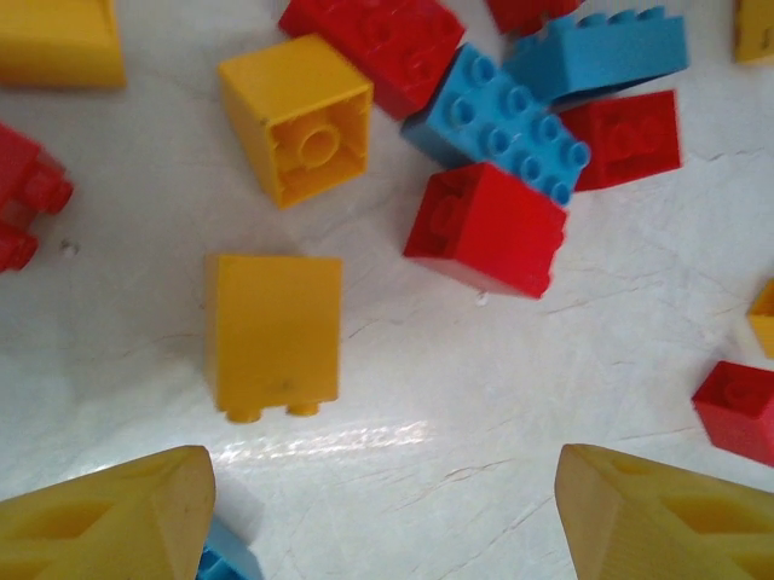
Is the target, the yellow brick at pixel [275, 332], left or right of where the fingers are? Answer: left
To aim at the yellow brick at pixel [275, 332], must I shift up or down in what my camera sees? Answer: up
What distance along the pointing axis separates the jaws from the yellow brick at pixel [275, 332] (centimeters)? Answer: 3.4 cm
